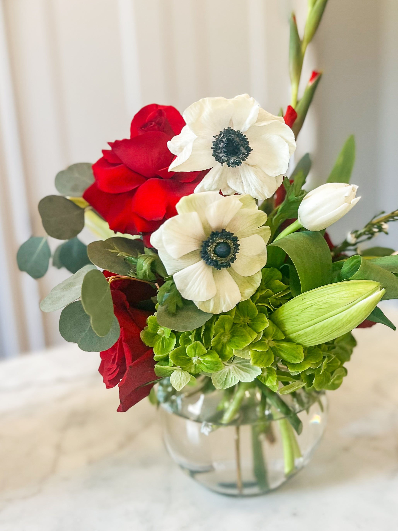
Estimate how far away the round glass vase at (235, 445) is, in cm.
54.4
